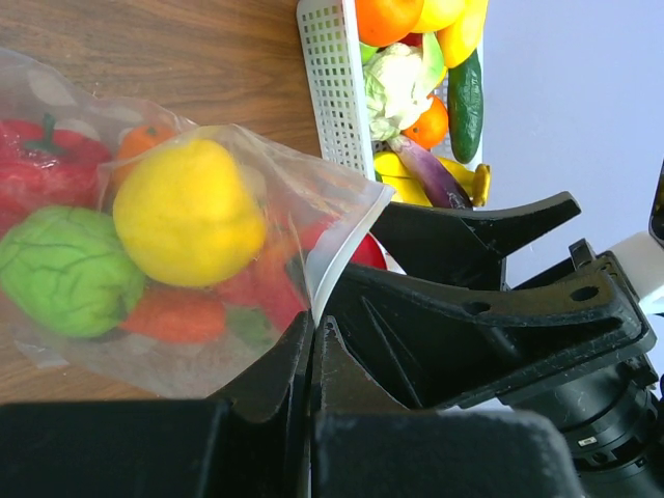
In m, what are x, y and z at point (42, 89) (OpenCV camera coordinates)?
(-0.204, -0.112, 0.275)

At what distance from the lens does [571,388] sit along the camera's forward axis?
16.7cm

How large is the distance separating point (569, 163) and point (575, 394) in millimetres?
537

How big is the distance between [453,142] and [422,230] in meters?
0.37

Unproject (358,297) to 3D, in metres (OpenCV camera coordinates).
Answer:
(0.008, 0.018, 0.163)

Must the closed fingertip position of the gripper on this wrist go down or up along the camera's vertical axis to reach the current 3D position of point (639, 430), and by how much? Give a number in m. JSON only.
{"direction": "down", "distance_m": 0.053}

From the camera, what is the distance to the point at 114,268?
0.23 metres

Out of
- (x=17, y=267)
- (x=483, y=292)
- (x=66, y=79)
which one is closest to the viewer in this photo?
(x=483, y=292)

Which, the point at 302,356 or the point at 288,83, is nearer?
the point at 302,356

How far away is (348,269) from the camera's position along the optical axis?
0.16m

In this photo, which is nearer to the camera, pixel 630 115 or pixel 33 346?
pixel 33 346

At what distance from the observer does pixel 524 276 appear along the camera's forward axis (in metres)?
0.69

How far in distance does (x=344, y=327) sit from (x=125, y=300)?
5.63 inches

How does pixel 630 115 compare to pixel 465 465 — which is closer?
pixel 465 465

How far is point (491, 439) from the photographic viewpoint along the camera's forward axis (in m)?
0.03

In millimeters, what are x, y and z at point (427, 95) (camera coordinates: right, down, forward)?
(110, -192, 493)

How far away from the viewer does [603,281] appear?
0.12 metres

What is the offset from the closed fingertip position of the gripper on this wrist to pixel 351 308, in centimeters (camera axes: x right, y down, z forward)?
(1.3, -0.1, 1.8)

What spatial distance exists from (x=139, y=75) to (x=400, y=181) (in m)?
0.35

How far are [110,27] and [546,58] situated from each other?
0.57m

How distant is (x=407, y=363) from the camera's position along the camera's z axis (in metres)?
0.16

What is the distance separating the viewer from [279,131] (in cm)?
44.0

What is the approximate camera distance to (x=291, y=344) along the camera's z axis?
4.17 inches

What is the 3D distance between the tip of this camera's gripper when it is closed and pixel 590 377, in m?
0.12

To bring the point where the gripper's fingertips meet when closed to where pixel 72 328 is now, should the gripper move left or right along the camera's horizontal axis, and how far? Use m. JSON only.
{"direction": "left", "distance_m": 0.153}

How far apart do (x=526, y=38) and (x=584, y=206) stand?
26.8 centimetres

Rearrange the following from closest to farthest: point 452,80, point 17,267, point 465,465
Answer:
point 465,465 < point 17,267 < point 452,80
